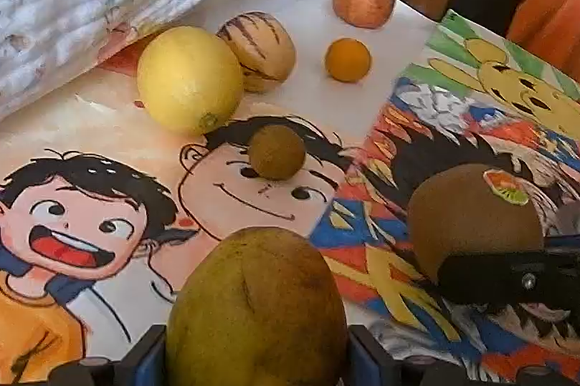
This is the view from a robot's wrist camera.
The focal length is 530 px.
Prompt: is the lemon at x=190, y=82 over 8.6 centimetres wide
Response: No

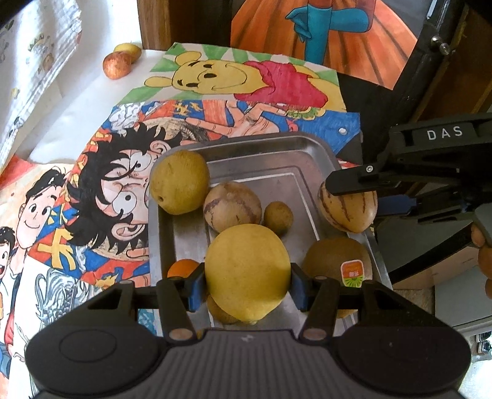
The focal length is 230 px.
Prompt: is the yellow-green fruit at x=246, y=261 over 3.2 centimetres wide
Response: Yes

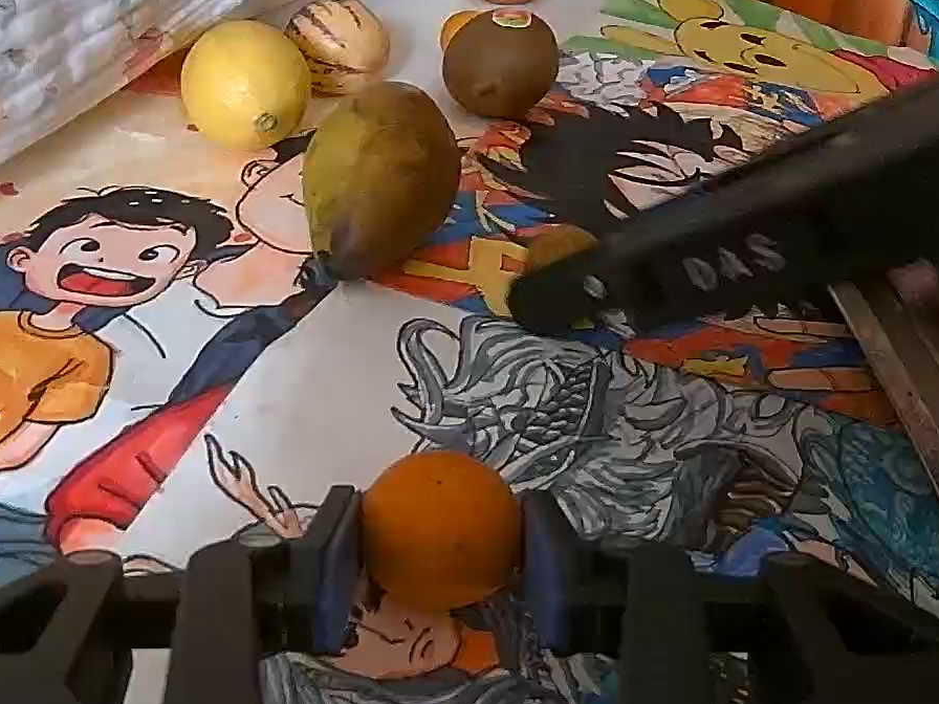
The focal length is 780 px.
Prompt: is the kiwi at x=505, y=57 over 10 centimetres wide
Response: No

